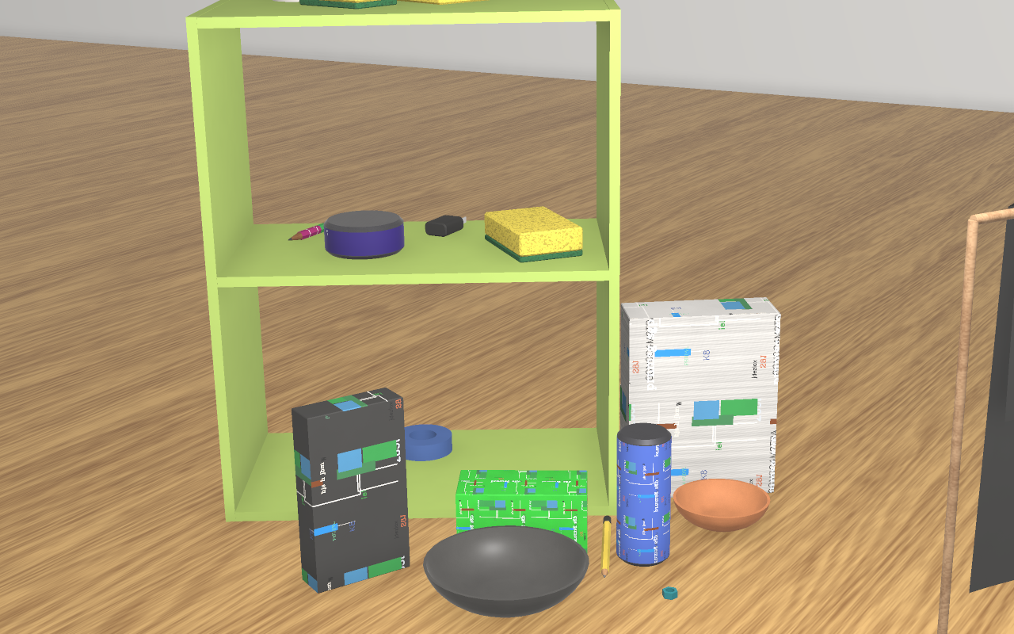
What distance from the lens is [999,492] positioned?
3.897 ft

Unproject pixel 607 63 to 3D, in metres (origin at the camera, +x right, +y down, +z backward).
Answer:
(0.100, -0.251, -1.487)

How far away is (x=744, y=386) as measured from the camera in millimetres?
1597

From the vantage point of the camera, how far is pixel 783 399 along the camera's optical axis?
6.289ft

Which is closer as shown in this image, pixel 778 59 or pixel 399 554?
pixel 399 554

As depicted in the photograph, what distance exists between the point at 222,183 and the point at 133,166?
6.586 feet

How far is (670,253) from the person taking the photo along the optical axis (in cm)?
262.7

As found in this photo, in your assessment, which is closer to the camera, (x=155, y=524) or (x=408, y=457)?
(x=155, y=524)

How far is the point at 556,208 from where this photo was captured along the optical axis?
297.9cm

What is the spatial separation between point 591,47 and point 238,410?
125.66 inches

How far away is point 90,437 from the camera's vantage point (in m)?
1.833

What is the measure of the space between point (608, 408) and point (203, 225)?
1.495 ft

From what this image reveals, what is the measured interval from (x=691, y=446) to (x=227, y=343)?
1.661 feet

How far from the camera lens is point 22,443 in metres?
1.817

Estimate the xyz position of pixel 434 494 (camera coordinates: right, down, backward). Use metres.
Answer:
(-0.079, 0.192, -1.624)

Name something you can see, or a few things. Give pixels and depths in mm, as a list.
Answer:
- bowl (506, 570): 1457 mm
- pencil (308, 232): 1659 mm

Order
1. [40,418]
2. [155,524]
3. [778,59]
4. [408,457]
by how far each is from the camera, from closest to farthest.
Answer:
[155,524], [408,457], [40,418], [778,59]

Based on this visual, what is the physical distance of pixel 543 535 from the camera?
57.66 inches
